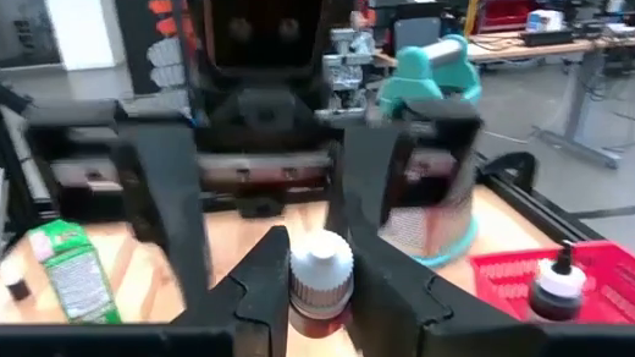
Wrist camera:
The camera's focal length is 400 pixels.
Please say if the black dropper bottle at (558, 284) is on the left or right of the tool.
right

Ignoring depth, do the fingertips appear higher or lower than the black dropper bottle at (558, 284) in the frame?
higher

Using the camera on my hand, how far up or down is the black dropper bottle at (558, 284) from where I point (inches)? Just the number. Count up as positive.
-4.9

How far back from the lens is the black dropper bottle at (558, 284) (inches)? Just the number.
11.5

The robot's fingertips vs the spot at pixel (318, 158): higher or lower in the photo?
lower

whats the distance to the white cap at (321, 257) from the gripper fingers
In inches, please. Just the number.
1.0

